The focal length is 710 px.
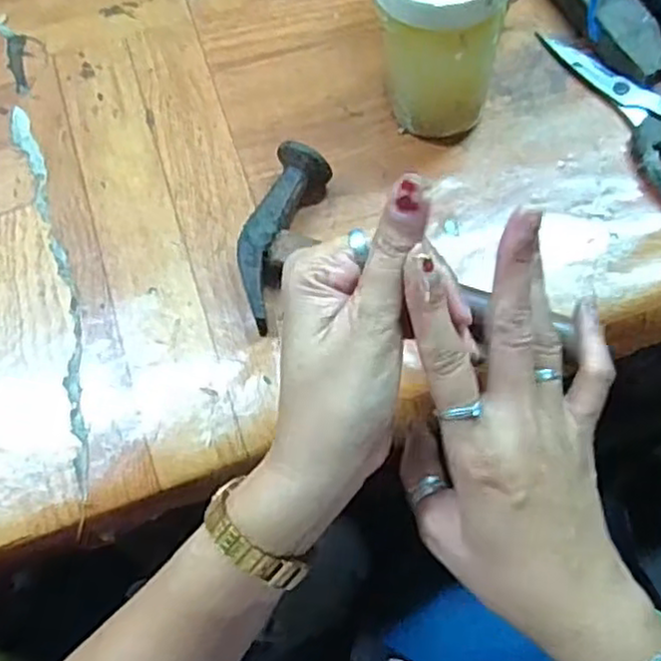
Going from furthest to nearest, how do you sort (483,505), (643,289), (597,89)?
(597,89), (643,289), (483,505)

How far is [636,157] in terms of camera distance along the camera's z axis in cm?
45.1

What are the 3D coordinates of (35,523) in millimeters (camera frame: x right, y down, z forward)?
(-157, 104, 392)

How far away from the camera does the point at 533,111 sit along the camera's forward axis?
474 mm

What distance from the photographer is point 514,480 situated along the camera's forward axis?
0.282m

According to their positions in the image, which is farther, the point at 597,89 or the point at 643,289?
the point at 597,89

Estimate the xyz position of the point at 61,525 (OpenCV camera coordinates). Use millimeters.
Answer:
(-144, 105, 391)

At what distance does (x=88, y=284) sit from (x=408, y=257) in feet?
0.791

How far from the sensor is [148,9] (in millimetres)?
529

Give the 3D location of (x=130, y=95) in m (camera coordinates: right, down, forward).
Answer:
(-0.136, -0.161, 0.499)

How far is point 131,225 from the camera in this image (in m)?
0.454

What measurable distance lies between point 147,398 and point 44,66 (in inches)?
10.37

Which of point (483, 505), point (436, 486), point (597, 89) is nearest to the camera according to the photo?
point (483, 505)

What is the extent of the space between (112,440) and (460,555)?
206 millimetres

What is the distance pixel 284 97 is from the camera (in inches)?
19.36

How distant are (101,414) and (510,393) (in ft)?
0.774

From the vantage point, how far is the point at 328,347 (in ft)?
0.920

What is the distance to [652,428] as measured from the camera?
1.053m

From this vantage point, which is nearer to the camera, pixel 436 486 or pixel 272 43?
pixel 436 486

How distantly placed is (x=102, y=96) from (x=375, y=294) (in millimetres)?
317

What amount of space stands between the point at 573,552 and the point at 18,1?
528 mm

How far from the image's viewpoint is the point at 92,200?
464 millimetres
